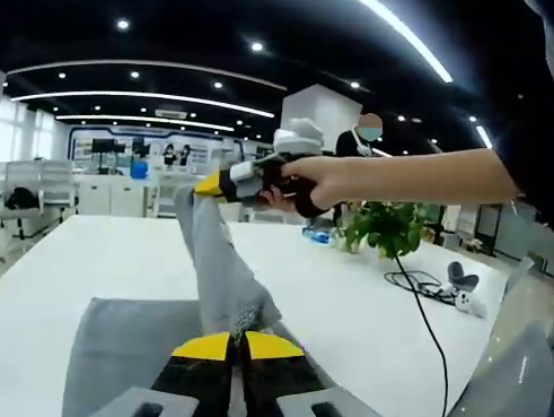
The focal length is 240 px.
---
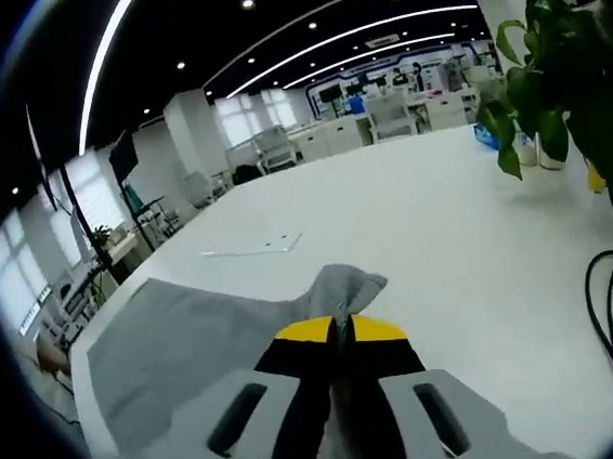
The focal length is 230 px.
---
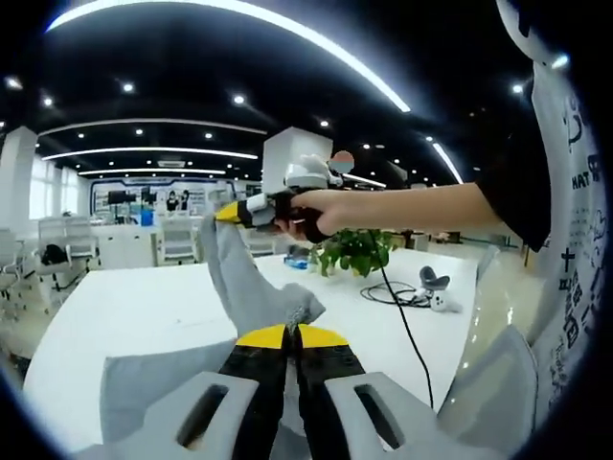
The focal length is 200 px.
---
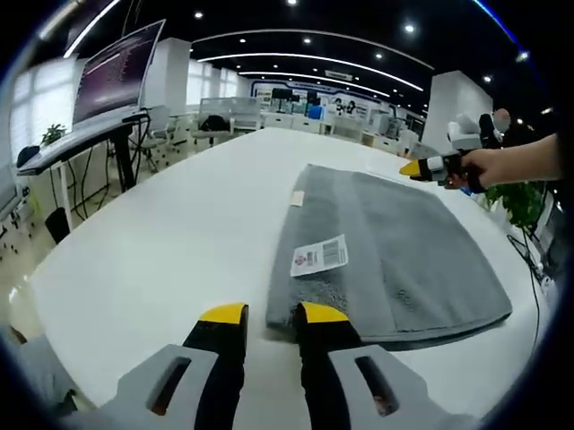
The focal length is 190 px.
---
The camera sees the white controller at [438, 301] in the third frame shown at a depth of 588 mm.
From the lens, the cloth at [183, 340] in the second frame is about 279 mm away.
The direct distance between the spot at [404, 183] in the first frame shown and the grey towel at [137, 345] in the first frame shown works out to 429 mm.
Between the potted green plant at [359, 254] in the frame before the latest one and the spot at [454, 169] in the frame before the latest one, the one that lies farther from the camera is the spot at [454, 169] in the frame before the latest one.
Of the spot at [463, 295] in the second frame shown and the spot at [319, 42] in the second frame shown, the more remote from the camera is the spot at [319, 42] in the second frame shown.
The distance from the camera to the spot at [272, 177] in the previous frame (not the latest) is 4067 mm.
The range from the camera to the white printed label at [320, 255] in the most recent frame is 164 mm.
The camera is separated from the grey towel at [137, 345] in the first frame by 273 mm.
